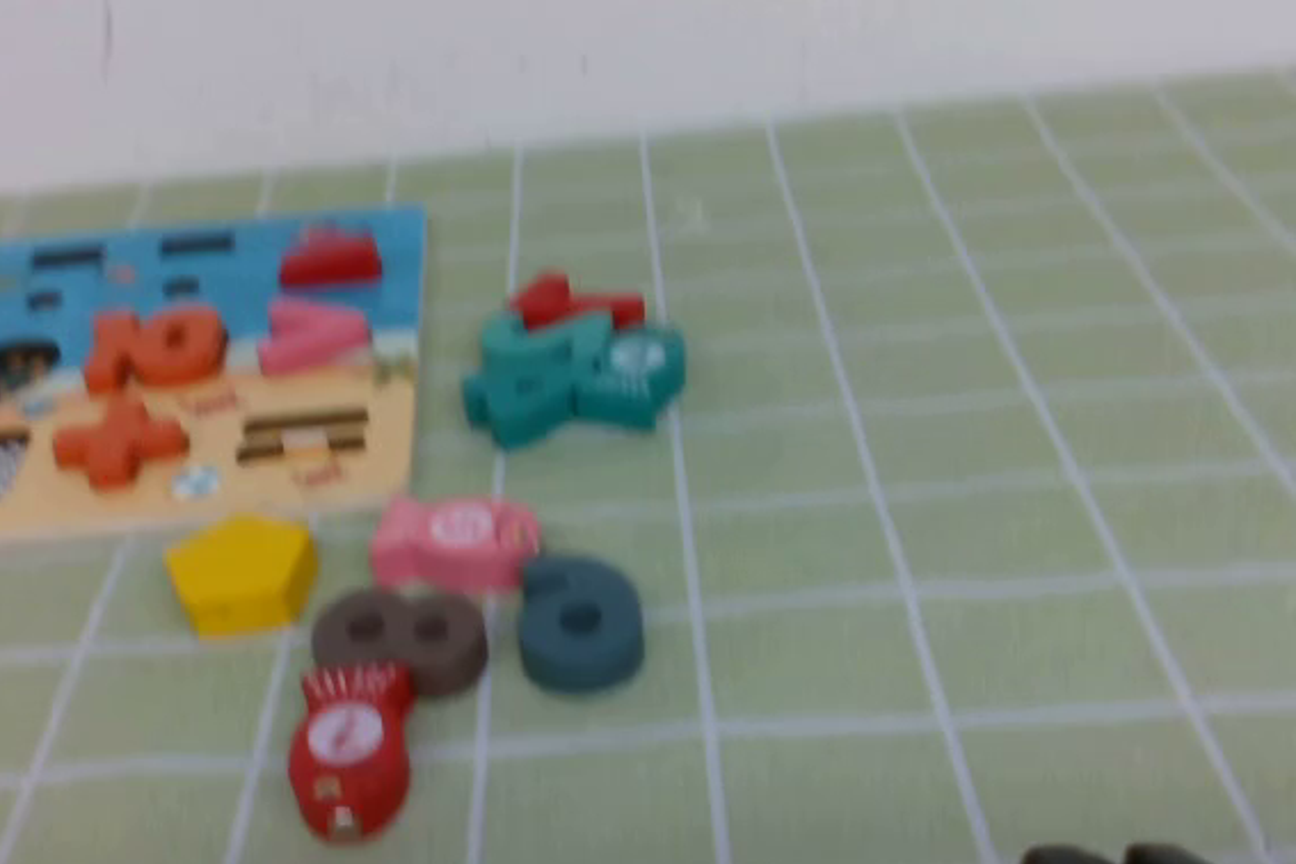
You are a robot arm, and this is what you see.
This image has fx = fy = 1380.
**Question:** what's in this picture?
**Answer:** a blurry view of colorful toy puzzle pieces, some shaped like numbers, scattered on and beside a puzzle board on a green surface with a white grid.

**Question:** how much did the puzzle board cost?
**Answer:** i can't tell its price from a photo.

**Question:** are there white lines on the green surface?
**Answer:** yes, they form a grid.

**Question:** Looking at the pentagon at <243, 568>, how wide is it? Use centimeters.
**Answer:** 3.5 cm

